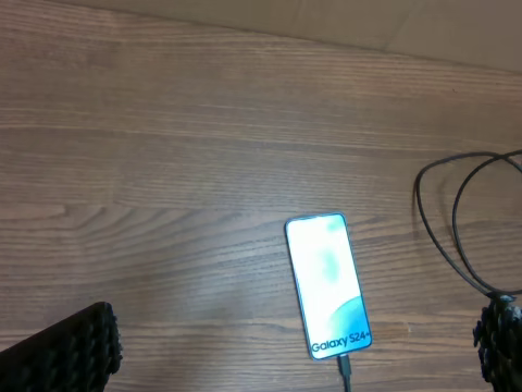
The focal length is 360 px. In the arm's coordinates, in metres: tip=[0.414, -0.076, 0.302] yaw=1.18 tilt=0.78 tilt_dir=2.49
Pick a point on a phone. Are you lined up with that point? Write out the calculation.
Phone: at (332, 299)
Spot straight below the gripper: (213, 307)
Offset right in the image ≈ 0.131 m
Offset up in the image ≈ 0.010 m
Image right, in the arm's axes = (cos(yaw), sin(yaw)) = (cos(1.18), sin(1.18)) = (0.381, 0.925)
Image up, in the arm's axes = (-sin(yaw), cos(yaw)) = (-0.925, 0.381)
Move = offset right * image right + offset up * image up = 0.131 * (0.381, 0.925) + 0.010 * (-0.925, 0.381) = (0.041, 0.125) m
New position = tip + move = (0.414, -0.076) + (0.041, 0.125) = (0.455, 0.049) m
Length of the move = sqrt(0.041^2 + 0.125^2) = 0.132 m
Lined up (within 0.02 m)? 0.132 >= 0.02, so no
